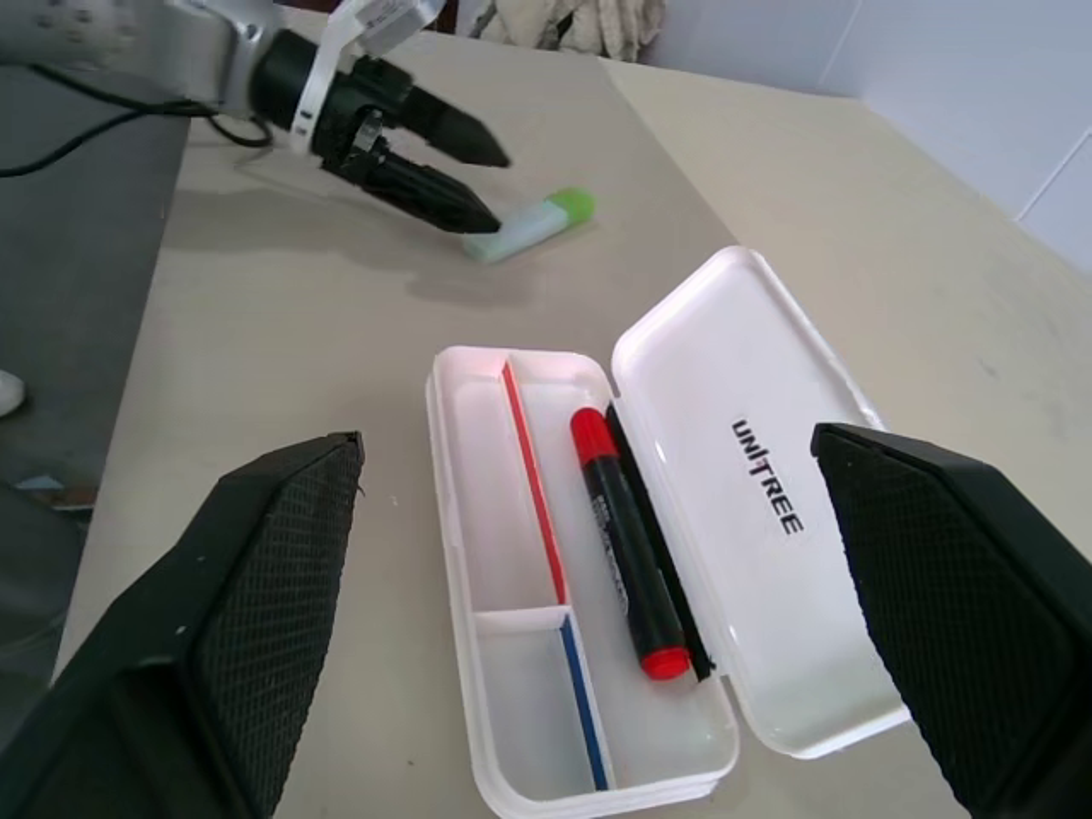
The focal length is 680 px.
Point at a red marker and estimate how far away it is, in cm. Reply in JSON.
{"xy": [642, 592], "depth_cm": 25.6}
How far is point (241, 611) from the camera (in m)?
0.064
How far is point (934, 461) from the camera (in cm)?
7.6
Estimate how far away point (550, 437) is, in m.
0.330
